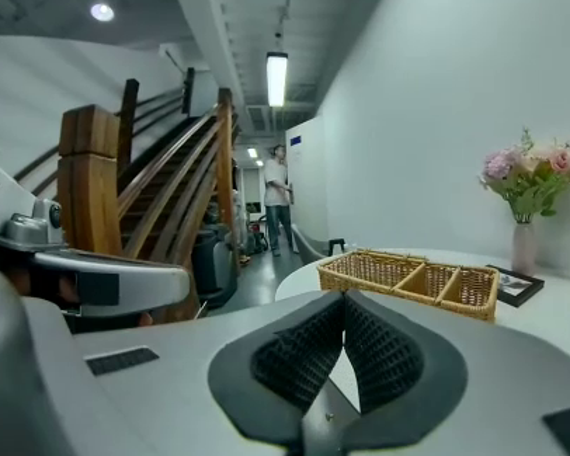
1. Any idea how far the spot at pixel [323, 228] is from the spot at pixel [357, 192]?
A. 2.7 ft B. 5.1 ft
B
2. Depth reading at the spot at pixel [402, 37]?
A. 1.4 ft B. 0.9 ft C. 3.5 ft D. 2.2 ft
D
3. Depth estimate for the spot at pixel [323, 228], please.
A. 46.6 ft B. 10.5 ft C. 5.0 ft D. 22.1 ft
B
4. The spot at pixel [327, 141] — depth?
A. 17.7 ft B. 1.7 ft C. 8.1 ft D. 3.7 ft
C
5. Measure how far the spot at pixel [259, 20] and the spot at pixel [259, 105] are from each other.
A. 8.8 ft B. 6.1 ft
B
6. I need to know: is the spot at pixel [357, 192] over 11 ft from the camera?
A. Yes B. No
B
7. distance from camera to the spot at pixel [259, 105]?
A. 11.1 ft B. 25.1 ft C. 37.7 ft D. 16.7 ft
A
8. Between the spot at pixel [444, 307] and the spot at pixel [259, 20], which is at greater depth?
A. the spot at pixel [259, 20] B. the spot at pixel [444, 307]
A
